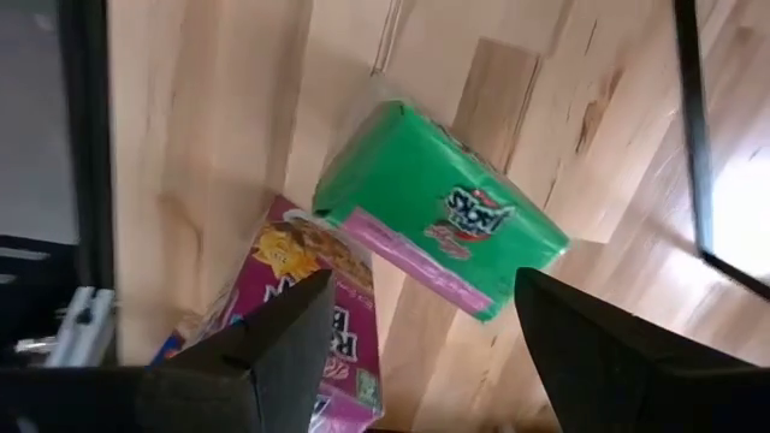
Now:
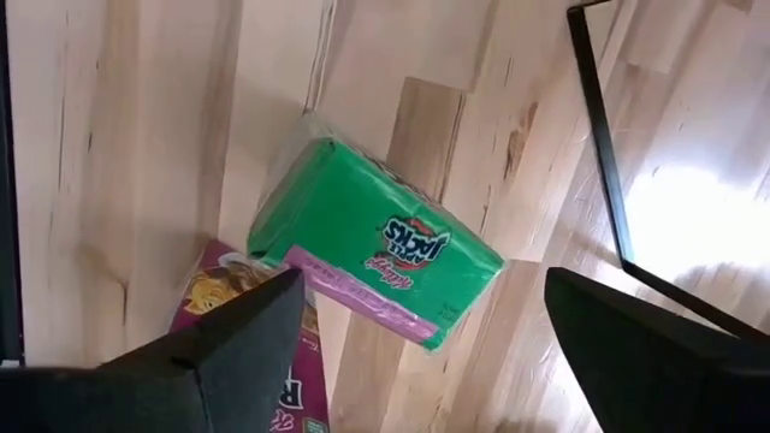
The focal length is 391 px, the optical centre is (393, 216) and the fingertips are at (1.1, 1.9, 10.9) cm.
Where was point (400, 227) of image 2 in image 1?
[463, 197]
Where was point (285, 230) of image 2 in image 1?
[349, 191]
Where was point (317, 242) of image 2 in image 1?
[379, 205]
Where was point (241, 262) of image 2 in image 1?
[304, 219]
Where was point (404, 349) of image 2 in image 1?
[456, 317]
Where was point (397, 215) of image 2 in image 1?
[461, 185]
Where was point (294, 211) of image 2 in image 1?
[359, 173]
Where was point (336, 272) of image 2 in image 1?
[395, 236]
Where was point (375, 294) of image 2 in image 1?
[433, 261]
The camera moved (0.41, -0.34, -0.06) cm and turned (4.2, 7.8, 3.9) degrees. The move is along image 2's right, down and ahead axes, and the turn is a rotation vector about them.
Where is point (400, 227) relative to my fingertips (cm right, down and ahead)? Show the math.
Match in image 1: (463, 197)
Lens distortion: small
With the camera's turn undone = (463, 197) rotated by (-4.2, -7.8, -3.9) degrees = (409, 223)
Disparity in x = 409 − 400 = 9 px, too small to triangulate
Depth by eye ≈ 11.1 cm
Right of the camera = (x − centre x) × depth ÷ focal length = (400 − 393) × 11.1 ÷ 391 = 0.2 cm
Down from the camera = (y − centre y) × depth ÷ focal length = (227 − 216) × 11.1 ÷ 391 = 0.3 cm
From the fingertips = (right, down, depth) − fingertips = (0.2, 0.3, 11.1) − (1.1, 1.9, 10.9) = (-0.9, -1.6, 0.2) cm
Between the fingers? maybe
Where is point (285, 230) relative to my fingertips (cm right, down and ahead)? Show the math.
Match in image 1: (349, 191)
Lens distortion: small
With the camera's turn undone = (349, 191) rotated by (-4.2, -7.8, -3.9) degrees = (293, 224)
Disparity in x = 293 − 285 = 8 px, too small to triangulate
Depth by eye ≈ 10.5 cm
Right of the camera = (x − centre x) × depth ÷ focal length = (285 − 393) × 10.5 ÷ 391 = -2.9 cm
Down from the camera = (y − centre y) × depth ÷ focal length = (230 − 216) × 10.5 ÷ 391 = 0.4 cm
From the fingertips = (right, down, depth) − fingertips = (-2.9, 0.4, 10.5) − (1.1, 1.9, 10.9) = (-4.0, -1.5, -0.4) cm
Between the fingers? maybe
